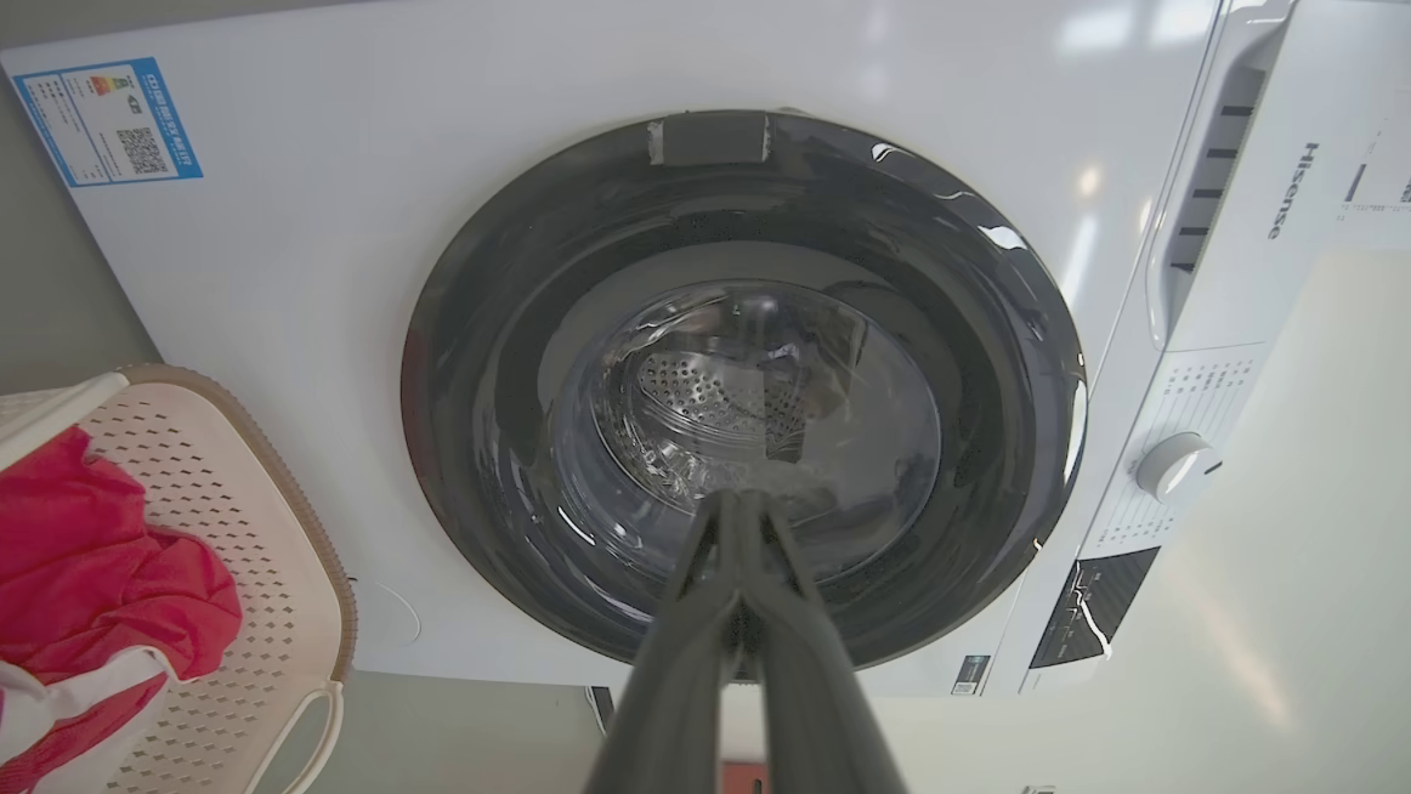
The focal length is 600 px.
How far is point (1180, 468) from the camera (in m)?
0.464
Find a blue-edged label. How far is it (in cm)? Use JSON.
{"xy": [102, 111], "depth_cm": 33.2}
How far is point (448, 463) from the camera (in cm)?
48.6
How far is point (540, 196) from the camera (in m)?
0.344
